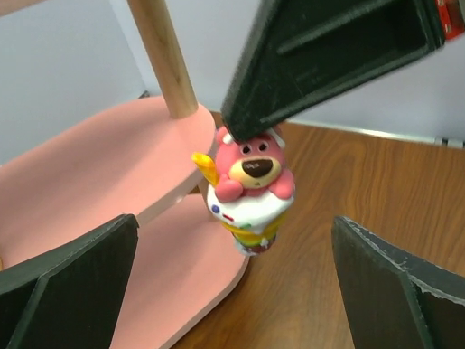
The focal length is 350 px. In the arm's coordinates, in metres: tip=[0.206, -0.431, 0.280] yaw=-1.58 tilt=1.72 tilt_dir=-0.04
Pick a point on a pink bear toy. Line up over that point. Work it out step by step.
Pink bear toy: pixel (249, 189)
Spot straight below the gripper: (234, 228)
Error right in the image: about 0.008 m
Error up in the image: about 0.011 m
Image right, in the arm's axes = (cos(yaw), sin(yaw)) = (cos(-1.58), sin(-1.58)) = (-0.009, -1.000)
Image up, in the arm's axes = (-sin(yaw), cos(yaw)) = (1.000, -0.009)
Move = error right * image right + error up * image up = 0.008 * (-0.009, -1.000) + 0.011 * (1.000, -0.009) = (0.011, -0.008) m
New position = tip + move = (0.206, -0.431) + (0.011, -0.008) = (0.217, -0.439) m
Distance to move = sqrt(0.011^2 + (-0.008)^2) = 0.014 m
Lined up to begin with (within 0.02 m)? 0.014 < 0.02, so yes
